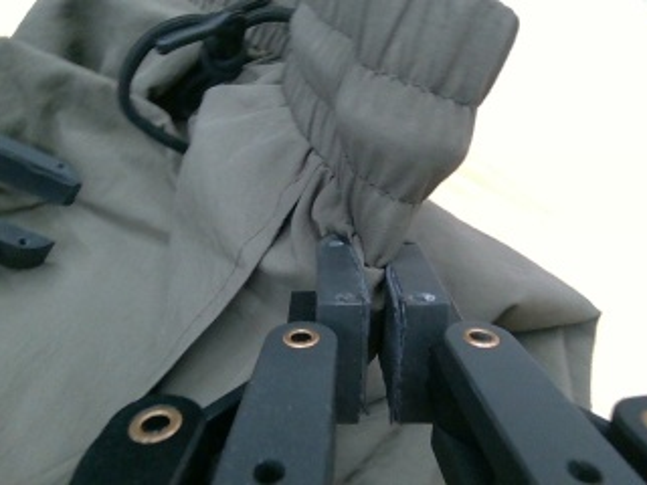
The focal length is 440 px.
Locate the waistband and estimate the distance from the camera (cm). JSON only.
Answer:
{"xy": [385, 112], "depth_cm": 8.6}

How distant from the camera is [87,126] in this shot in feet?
0.737

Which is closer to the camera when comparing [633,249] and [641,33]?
[633,249]

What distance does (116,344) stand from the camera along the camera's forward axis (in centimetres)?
19.9

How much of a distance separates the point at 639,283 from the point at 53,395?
0.830 ft

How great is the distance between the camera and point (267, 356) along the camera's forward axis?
0.069 m

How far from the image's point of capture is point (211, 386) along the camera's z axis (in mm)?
176

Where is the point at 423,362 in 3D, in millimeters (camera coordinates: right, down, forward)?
(19, 22, 82)

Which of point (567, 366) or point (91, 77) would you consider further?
point (91, 77)

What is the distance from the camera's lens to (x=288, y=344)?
0.072m

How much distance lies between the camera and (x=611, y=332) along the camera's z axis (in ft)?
0.564

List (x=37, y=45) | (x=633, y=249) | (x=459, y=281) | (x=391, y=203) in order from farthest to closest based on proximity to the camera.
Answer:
(x=37, y=45), (x=633, y=249), (x=459, y=281), (x=391, y=203)

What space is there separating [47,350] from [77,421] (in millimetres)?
34

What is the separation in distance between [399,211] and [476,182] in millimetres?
136

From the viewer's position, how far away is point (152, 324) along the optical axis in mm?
201

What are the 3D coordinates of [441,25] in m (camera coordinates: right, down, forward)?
(0.021, -0.039, 0.077)

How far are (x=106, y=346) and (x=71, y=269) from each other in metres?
0.042

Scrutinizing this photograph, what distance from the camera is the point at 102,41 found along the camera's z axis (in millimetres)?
242

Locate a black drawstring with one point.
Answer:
[221, 27]
